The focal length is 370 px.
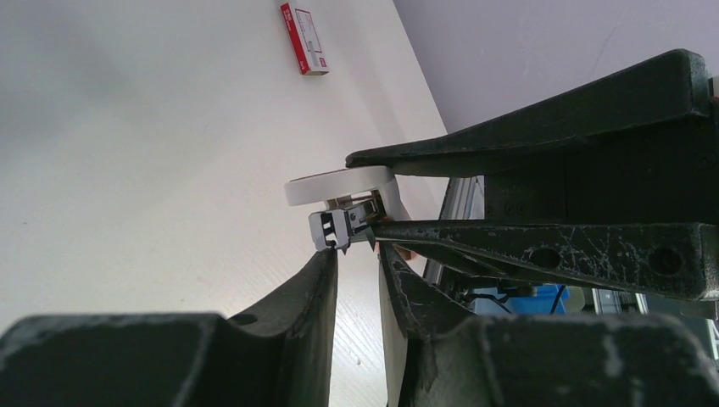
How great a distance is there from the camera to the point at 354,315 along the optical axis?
0.374 meters

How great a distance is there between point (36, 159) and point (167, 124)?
0.247 ft

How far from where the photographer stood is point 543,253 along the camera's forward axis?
12.9 centimetres

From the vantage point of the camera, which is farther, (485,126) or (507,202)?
(507,202)

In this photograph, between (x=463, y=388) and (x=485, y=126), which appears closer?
(x=463, y=388)

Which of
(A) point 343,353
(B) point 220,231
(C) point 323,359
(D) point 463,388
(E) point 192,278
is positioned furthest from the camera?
(A) point 343,353

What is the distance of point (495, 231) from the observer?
0.136 metres

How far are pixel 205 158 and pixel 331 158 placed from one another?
15.2 centimetres

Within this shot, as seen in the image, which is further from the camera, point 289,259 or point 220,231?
point 289,259

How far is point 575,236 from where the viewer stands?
0.404 feet

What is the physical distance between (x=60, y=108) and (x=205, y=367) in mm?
224

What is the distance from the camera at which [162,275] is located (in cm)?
21.9

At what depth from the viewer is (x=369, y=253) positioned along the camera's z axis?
417 millimetres

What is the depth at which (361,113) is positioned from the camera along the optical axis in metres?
0.459

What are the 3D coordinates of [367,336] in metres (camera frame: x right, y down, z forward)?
(0.005, 0.136, 0.384)

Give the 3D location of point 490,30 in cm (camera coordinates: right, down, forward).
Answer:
(22.8, -31.4, 64.6)

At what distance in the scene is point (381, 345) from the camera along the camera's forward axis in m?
0.404

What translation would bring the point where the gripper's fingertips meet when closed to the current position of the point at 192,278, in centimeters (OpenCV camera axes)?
(-10.7, 2.9, 8.4)

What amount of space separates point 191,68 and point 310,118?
0.130 m

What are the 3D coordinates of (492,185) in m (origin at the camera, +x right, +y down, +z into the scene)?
(0.065, -0.011, 0.184)

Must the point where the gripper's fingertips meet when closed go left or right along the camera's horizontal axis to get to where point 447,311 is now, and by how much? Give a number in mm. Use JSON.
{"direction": "right", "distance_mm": 20}

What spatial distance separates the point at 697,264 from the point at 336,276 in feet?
0.347

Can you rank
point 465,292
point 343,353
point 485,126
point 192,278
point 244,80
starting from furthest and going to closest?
point 465,292 > point 343,353 > point 244,80 > point 192,278 > point 485,126

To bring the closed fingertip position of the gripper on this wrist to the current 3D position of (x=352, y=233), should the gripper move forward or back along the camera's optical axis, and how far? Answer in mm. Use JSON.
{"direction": "back", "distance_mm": 19}

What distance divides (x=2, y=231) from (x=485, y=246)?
21.0 centimetres

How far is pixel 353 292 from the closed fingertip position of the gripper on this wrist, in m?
0.240

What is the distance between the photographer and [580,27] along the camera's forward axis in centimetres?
60.4
